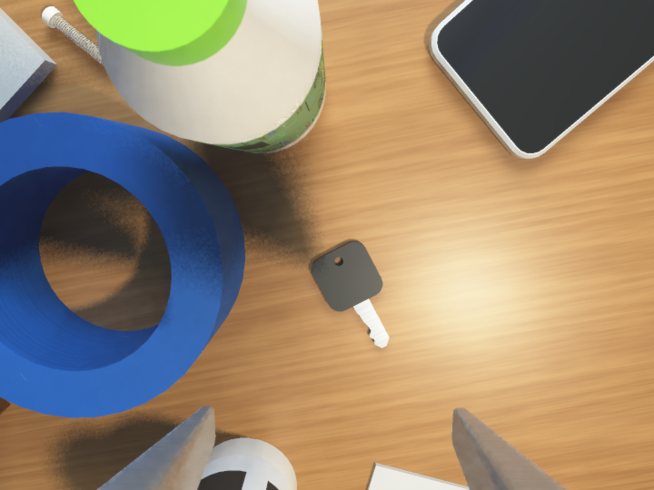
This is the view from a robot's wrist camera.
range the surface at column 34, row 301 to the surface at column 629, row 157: 26.7 cm
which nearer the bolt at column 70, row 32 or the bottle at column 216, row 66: the bottle
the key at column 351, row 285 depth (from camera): 23.0 cm
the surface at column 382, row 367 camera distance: 23.9 cm
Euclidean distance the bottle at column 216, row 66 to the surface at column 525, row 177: 16.2 cm
